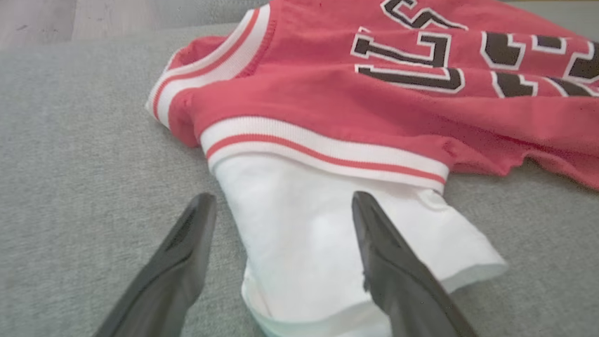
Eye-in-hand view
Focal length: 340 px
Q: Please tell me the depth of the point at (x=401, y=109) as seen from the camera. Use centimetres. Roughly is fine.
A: 17cm
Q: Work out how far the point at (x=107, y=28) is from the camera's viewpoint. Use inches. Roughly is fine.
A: 40in
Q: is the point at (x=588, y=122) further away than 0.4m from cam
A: no
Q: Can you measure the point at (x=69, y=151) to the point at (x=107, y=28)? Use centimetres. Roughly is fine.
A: 105cm
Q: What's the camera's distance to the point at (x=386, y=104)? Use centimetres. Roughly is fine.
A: 17cm
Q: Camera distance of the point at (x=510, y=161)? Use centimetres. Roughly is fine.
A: 17cm
